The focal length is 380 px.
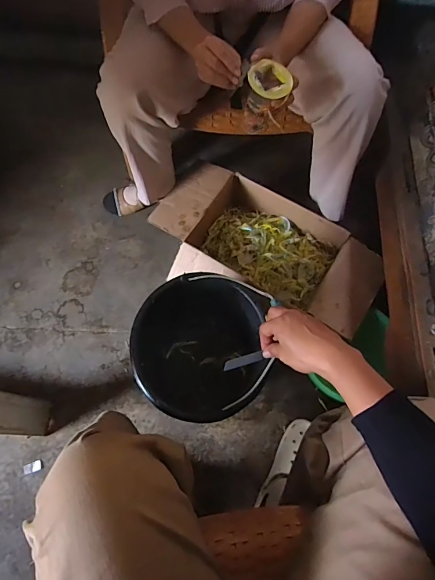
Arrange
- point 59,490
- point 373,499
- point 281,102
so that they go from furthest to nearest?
point 281,102, point 373,499, point 59,490

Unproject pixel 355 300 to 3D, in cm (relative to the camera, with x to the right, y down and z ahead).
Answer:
(30.7, 2.4, 84.0)

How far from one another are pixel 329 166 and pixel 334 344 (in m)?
0.510

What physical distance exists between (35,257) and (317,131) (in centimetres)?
76.6

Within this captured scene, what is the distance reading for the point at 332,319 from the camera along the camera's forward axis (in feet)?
2.694

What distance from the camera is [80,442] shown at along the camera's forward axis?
423mm

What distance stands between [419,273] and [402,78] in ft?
1.442

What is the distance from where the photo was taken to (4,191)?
1.051 m

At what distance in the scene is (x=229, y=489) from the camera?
31.77 inches

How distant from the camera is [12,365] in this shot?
90.1 cm

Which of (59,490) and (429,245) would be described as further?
(429,245)

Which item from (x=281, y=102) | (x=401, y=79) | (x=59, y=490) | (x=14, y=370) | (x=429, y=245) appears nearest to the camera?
(x=59, y=490)

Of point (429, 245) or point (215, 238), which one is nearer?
point (429, 245)

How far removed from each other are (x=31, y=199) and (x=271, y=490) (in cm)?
97.3

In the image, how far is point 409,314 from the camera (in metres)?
0.668

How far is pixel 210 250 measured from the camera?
3.313 feet

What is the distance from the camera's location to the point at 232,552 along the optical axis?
1.627 feet

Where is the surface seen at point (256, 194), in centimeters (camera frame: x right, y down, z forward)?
(10.3, -25.3, 99.4)

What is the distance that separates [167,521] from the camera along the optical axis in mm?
411

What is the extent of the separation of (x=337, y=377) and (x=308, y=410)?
48.3cm

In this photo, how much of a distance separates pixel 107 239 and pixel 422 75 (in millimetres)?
823

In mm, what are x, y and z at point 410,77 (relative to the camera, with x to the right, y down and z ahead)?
(404, -444, 787)

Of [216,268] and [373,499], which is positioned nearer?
[373,499]
